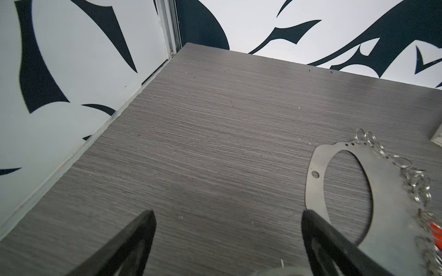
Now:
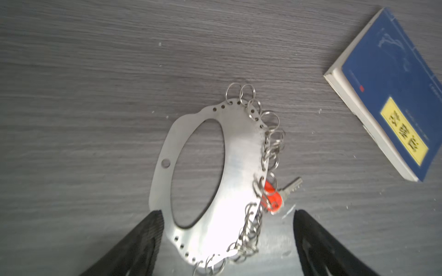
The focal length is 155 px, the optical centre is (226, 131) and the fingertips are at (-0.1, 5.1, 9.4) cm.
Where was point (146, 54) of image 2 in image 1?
[292, 110]
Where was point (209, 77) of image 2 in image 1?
[335, 127]
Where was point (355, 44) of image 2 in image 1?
out of view
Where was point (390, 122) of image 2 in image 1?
out of view
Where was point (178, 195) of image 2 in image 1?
[332, 207]
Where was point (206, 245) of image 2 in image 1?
out of view
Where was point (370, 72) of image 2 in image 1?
out of view
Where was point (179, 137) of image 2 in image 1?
[323, 158]
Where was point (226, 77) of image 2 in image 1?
[347, 128]
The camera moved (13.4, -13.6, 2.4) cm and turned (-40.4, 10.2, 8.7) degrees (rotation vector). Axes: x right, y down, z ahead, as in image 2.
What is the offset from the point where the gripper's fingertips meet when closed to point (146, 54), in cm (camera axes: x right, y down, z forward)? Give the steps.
In image 1: (292, 110)
Lens distortion: small
Without the rotation = (292, 110) rotated by (40.4, -10.2, -8.7) degrees = (268, -48)
Parallax in x = 268 − 146 = 122 px
Pixels from centre = 268 − 226 = 42 px
Depth = (focal length × move right − pixels from centre × move ahead) / parallax = (155 × 13.4 − 42 × 2.4) / 122 = (2077 − 100.8) / 122 = 1976.2 / 122 = 16.2 cm
Right of the camera ≈ -8.4 cm
Down from the camera ≈ -7.6 cm
Offset = (right, down, depth) − fingertips = (-8.4, -7.6, 16.2) − (-0.1, 5.1, 9.4) = (-8.3, -12.7, 6.8) cm
Between the fingers? no
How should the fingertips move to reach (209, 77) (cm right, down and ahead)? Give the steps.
In image 1: (335, 127)
Lens distortion: small
Without the rotation = (335, 127) rotated by (40.4, -10.2, -8.7) degrees = (316, -20)
Parallax in x = 316 − 209 = 107 px
Pixels from centre = 316 − 226 = 90 px
Depth = (focal length × move right − pixels from centre × move ahead) / parallax = (155 × 13.4 − 90 × 2.4) / 107 = (2077 − 216) / 107 = 1861 / 107 = 17.4 cm
Right of the camera ≈ -1.9 cm
Down from the camera ≈ -5.8 cm
Offset = (right, down, depth) − fingertips = (-1.9, -5.8, 17.4) − (-0.1, 5.1, 9.4) = (-1.8, -10.9, 8.0) cm
Between the fingers? no
